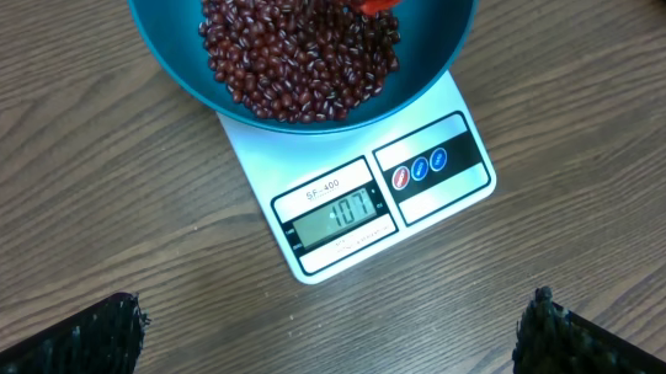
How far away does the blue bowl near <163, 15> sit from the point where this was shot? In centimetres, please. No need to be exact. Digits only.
20
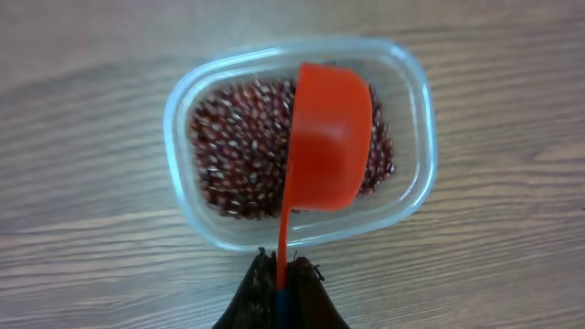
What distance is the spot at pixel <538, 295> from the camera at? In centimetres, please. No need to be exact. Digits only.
29
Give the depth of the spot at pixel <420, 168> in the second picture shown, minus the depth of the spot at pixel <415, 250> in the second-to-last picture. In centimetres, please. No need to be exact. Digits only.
-9
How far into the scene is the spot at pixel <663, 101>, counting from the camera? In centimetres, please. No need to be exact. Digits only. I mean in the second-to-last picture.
30
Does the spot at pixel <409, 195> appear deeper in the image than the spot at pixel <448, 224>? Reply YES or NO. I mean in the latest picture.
NO
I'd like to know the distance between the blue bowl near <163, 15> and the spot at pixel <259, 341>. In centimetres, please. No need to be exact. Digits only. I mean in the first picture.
20
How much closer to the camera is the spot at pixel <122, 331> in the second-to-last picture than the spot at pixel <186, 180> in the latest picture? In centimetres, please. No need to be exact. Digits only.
8
